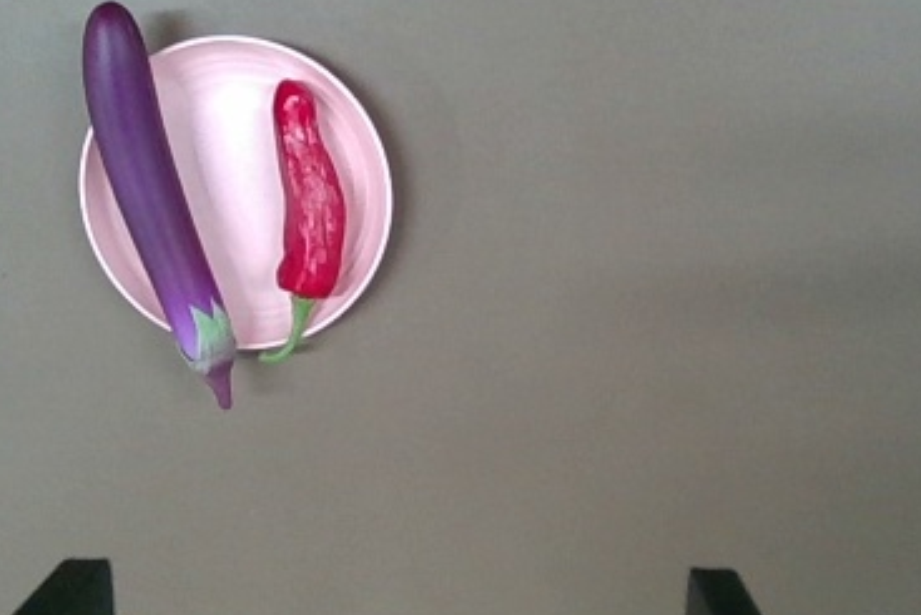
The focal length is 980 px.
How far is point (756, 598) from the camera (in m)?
0.681
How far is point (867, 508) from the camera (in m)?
0.663
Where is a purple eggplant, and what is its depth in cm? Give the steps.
Location: (121, 99)
Edges: (94, 11), (209, 386)
Apparent size = √((209 - 94)² + (386 - 11)²) = 392 px
Actual size ≈ 23.0 cm
Distance from the camera = focal length · actual size / apparent size = 980 · 23.0 / 392 = 57.5 cm
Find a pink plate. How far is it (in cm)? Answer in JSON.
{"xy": [217, 84], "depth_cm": 61.0}
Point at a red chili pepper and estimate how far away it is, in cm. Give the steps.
Location: (317, 212)
Edges: (301, 334), (313, 96)
Apparent size = √((313 - 301)² + (334 - 96)²) = 238 px
Actual size ≈ 14.9 cm
Distance from the camera = focal length · actual size / apparent size = 980 · 14.9 / 238 = 61.4 cm
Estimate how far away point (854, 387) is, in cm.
64.4
